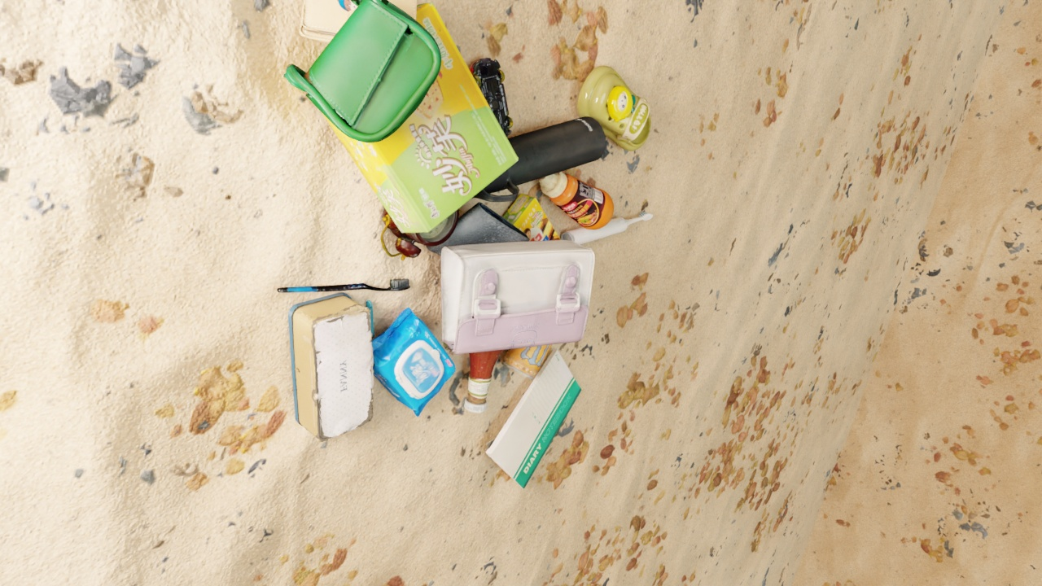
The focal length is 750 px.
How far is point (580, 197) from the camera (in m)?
1.102
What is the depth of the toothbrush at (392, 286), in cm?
92.4
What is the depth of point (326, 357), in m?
0.888
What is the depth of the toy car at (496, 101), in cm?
97.5
